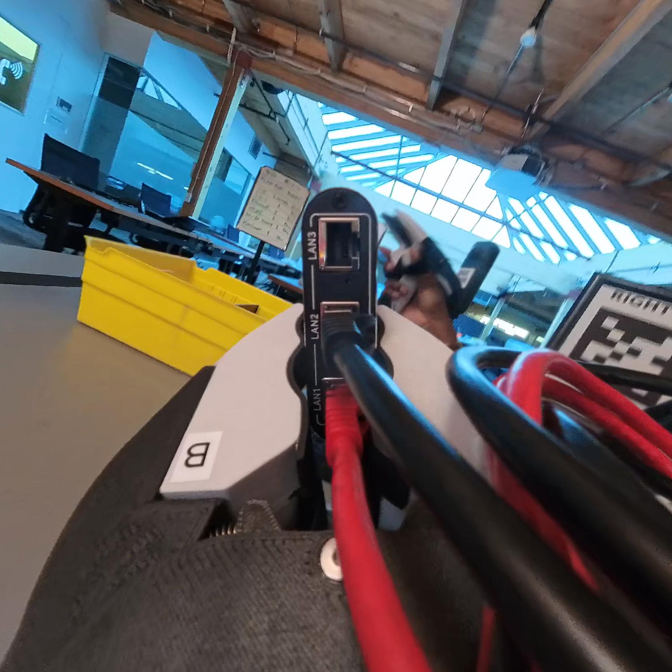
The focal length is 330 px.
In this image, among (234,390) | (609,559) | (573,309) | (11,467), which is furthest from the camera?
(573,309)

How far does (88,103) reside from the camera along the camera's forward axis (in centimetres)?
453.9

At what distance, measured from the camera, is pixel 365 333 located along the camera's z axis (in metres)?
0.10

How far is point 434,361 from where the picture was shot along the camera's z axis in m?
0.10

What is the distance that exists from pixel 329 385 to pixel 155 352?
1.197ft

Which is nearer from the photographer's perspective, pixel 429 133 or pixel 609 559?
pixel 609 559

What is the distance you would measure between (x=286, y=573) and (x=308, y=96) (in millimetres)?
5132

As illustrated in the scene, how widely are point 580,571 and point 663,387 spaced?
192 mm

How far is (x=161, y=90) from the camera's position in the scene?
15.622 ft

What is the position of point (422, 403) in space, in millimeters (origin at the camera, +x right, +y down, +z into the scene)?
(22, 16, 81)

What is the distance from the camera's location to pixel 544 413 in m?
0.08

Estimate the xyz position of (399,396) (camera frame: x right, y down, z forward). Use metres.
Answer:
(0.012, 0.011, 0.061)

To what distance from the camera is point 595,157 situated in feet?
11.52

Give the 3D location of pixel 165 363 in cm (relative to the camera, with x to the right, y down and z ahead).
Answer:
(-20.2, 3.2, 39.5)

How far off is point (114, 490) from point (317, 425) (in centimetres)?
5.3

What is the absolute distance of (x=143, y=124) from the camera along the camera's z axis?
473.6cm

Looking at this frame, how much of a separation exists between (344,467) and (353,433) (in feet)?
0.04

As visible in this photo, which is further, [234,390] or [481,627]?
[234,390]

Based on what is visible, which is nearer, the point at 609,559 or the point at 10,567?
the point at 609,559

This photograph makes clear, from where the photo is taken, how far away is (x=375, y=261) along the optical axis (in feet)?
0.30

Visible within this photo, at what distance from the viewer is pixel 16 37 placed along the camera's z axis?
11.759 feet

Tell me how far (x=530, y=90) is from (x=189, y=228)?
3.61 metres

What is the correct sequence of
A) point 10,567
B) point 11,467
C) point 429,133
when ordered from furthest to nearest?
point 429,133
point 11,467
point 10,567
